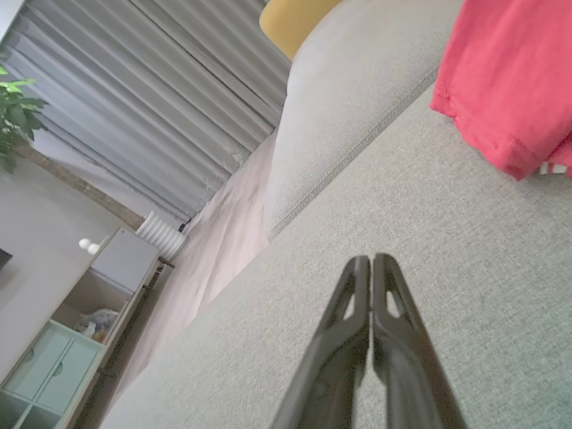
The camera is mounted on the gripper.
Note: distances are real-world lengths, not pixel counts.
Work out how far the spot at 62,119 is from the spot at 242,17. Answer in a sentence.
It's about 184 cm.

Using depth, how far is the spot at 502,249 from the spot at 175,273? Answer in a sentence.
It comes to 312 cm.

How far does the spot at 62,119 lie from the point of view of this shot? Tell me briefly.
About 398 cm.

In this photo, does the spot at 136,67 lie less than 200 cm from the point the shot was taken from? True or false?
false

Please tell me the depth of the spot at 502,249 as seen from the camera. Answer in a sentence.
Its depth is about 18 cm.

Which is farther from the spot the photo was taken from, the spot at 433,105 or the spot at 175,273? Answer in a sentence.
The spot at 175,273 is the more distant one.

